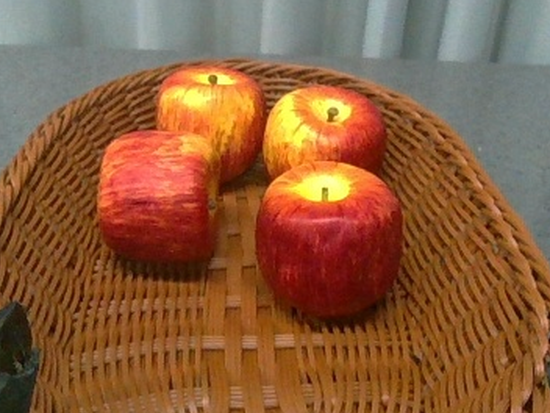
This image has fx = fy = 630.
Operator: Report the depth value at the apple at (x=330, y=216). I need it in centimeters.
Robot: 26.3 cm.
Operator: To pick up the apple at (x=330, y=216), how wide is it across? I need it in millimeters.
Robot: 65 mm.
